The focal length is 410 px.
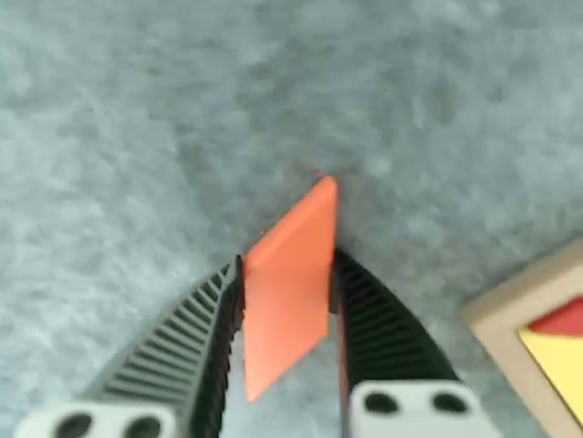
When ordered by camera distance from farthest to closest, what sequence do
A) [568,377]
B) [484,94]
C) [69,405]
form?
[568,377] → [484,94] → [69,405]

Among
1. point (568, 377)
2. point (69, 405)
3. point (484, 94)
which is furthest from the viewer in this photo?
point (568, 377)

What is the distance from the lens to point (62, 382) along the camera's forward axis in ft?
0.420

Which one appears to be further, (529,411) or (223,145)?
(529,411)

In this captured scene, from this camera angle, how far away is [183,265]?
0.111 metres

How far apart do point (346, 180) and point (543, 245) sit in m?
0.056

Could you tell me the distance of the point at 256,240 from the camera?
0.355 ft

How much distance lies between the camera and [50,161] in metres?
0.100

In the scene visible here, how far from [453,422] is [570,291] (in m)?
0.061

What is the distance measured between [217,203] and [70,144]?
3.7 cm

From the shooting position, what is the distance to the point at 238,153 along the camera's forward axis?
0.099 m

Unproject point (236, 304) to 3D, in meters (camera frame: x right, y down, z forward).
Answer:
(-0.014, 0.022, 0.106)

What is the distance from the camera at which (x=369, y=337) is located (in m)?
0.093

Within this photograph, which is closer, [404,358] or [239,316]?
[404,358]

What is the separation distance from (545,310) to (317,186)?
0.230 feet

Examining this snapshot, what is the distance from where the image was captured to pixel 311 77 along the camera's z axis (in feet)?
0.304

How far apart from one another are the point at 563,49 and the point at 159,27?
88 mm

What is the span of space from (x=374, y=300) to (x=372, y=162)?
0.111 ft

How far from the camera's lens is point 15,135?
0.321ft

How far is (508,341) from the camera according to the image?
11.5cm

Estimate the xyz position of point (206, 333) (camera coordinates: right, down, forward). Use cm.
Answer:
(-1.9, 2.6, 9.3)

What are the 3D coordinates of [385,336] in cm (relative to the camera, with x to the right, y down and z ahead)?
(2.2, 2.6, 9.3)

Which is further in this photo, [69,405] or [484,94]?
[484,94]
